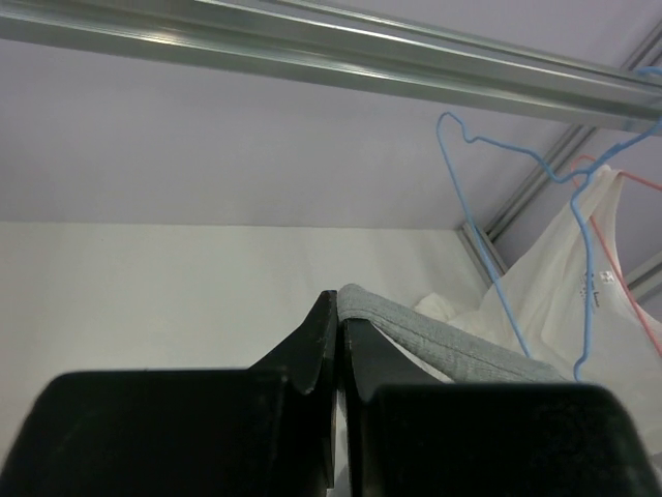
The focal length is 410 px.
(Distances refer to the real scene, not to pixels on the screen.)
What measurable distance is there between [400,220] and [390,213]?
3.9 centimetres

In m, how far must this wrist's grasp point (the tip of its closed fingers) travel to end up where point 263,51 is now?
0.12

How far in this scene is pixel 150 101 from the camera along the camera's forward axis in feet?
1.72

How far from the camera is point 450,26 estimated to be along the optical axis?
53.4 centimetres

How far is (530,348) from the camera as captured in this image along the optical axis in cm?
60.1

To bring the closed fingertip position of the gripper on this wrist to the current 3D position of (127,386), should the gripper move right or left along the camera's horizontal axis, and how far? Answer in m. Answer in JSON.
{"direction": "left", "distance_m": 0.019}

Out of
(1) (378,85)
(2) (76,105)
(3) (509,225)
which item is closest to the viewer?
(1) (378,85)

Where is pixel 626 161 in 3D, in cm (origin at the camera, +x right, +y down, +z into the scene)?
(49.0, -14.9, 67.5)

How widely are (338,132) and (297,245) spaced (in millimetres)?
233

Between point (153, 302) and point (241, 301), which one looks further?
point (241, 301)

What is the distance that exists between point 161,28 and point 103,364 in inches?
19.60

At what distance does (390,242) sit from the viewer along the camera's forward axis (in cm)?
84.6

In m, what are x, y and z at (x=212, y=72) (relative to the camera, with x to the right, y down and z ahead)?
(-0.158, -0.225, 0.513)

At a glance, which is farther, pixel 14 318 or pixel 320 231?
pixel 320 231

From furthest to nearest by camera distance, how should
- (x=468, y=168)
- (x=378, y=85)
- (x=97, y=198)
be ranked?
1. (x=468, y=168)
2. (x=97, y=198)
3. (x=378, y=85)

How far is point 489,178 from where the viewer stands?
2.677 ft

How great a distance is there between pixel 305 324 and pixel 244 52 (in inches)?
5.56

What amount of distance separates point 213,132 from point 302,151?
14.1 centimetres

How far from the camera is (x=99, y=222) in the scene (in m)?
0.67

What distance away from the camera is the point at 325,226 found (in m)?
0.81

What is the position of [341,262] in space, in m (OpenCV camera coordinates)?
(0.010, 0.025, 0.772)

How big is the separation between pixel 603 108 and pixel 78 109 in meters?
0.57

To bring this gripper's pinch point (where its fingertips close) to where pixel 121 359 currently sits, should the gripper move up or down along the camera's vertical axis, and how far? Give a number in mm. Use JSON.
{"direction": "down", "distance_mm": 131}

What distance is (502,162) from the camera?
78.4 centimetres

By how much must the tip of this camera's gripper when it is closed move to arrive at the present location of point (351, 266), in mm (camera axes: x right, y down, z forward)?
(27, 14, 623)

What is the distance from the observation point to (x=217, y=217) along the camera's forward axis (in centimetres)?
72.4

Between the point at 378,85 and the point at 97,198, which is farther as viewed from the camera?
the point at 97,198
